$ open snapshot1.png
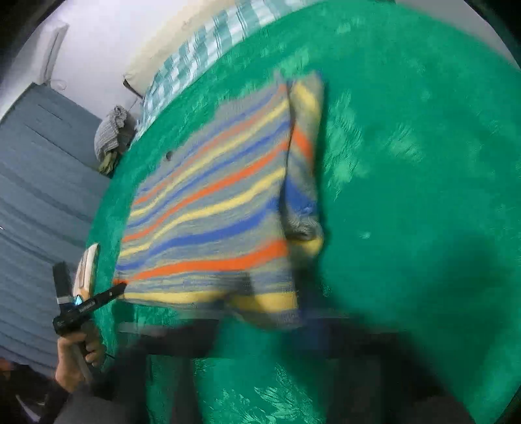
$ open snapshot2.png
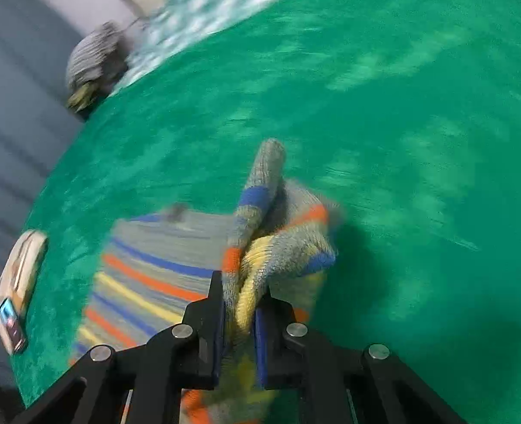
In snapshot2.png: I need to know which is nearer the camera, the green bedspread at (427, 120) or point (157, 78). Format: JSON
{"estimate": "green bedspread at (427, 120)"}
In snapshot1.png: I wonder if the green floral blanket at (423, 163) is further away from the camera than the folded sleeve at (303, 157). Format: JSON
{"estimate": false}
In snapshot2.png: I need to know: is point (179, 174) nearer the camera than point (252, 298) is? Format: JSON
{"estimate": false}
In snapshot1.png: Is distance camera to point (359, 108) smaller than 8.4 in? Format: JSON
{"estimate": true}
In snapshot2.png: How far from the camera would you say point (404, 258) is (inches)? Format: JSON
{"estimate_in": 6}
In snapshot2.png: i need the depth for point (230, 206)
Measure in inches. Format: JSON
{"estimate_in": 10}
